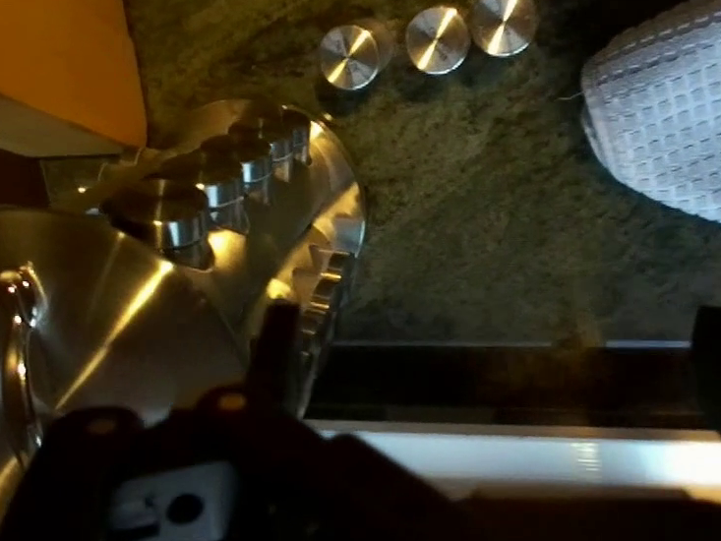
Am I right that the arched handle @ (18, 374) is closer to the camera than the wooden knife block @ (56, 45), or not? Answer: yes
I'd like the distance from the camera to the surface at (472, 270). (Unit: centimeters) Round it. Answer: Depth: 64 cm.
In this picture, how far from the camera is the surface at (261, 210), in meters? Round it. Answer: About 0.44 m from the camera.
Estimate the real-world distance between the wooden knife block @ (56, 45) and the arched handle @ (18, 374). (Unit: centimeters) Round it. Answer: Just about 28 cm.
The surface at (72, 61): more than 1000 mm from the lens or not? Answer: no
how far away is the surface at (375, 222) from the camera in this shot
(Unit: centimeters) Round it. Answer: I'd estimate 63 cm.
